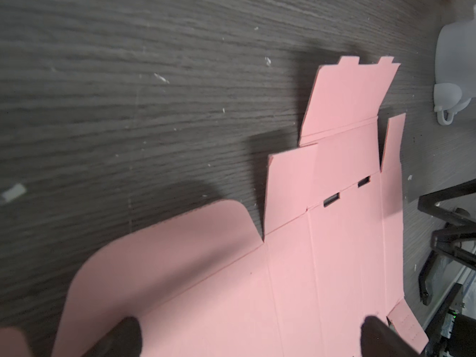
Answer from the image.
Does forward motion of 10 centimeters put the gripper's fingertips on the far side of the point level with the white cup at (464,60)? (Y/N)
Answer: N
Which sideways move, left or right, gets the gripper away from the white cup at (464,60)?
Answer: left
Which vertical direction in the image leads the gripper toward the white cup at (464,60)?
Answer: up
